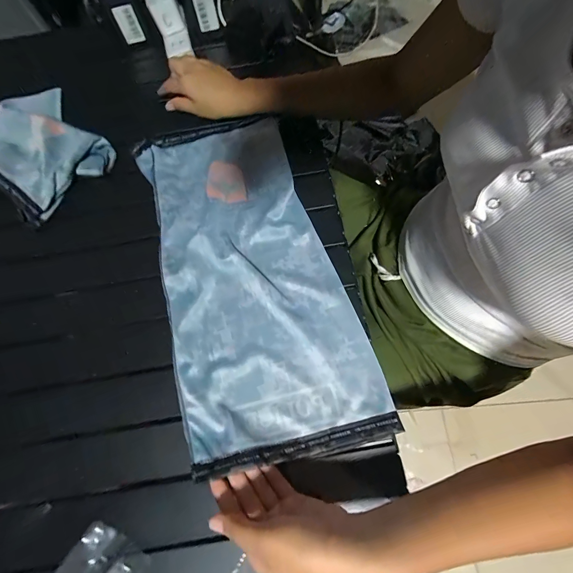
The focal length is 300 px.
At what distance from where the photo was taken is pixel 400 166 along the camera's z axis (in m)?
0.877

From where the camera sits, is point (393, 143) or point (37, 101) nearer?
point (37, 101)

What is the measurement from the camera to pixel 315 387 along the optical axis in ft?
1.091

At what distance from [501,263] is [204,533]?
0.373m

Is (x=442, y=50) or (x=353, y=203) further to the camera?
(x=353, y=203)

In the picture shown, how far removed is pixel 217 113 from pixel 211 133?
35mm

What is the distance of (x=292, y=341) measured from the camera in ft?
1.153

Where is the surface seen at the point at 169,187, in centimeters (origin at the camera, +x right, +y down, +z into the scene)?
(-16.5, -13.9, 41.4)

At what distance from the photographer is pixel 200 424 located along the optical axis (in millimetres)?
320

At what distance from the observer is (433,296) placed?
34.7cm

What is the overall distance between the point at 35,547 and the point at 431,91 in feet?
2.200

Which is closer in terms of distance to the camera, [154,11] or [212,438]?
[212,438]

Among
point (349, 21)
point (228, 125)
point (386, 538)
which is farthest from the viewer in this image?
point (349, 21)

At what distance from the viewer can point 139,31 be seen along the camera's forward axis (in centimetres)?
49.4

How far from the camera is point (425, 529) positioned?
23.3 cm

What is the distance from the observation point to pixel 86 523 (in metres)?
0.308

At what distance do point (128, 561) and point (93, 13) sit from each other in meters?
0.718

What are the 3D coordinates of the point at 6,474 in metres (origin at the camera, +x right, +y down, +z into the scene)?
(-0.307, 0.206, 0.324)

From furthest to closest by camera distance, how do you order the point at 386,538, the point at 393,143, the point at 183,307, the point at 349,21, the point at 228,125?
1. the point at 349,21
2. the point at 393,143
3. the point at 228,125
4. the point at 183,307
5. the point at 386,538

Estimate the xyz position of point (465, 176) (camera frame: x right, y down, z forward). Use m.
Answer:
(0.146, -0.090, 0.242)

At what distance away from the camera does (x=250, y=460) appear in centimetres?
29.3

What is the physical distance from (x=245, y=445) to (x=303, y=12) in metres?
1.562

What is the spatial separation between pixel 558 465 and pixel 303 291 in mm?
276
